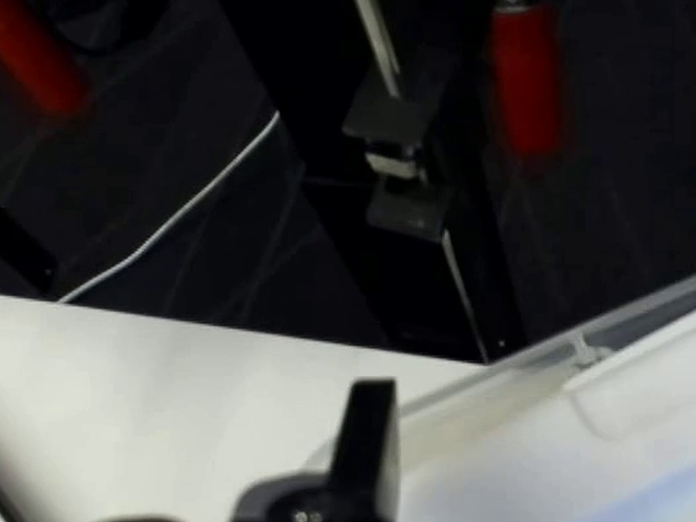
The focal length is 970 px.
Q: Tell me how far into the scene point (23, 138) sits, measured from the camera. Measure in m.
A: about 1.399 m
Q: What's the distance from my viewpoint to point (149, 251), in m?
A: about 1.245 m
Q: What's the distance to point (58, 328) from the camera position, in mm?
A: about 349 mm
